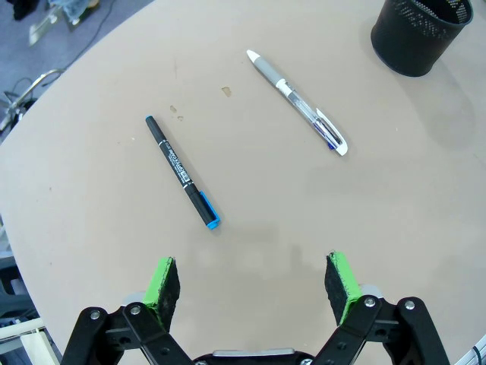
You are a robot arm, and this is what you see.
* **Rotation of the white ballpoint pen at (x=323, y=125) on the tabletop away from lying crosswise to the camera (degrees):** 52°
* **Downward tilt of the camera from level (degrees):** 78°
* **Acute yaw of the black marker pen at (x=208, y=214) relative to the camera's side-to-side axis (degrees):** 57°
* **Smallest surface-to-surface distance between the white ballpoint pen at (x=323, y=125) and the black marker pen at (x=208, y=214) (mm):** 114 mm
